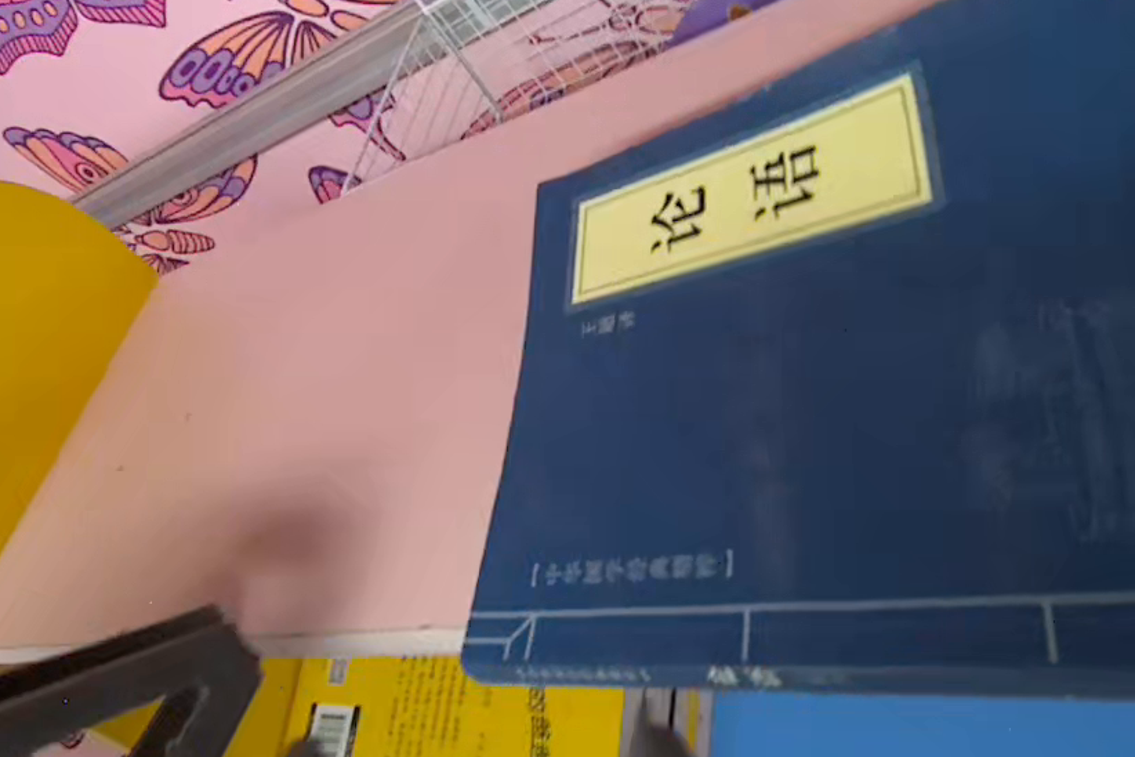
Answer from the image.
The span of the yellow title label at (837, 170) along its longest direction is 9 cm.
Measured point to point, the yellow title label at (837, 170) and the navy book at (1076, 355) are 6 cm apart.
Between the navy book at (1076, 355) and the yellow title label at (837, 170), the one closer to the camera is the navy book.
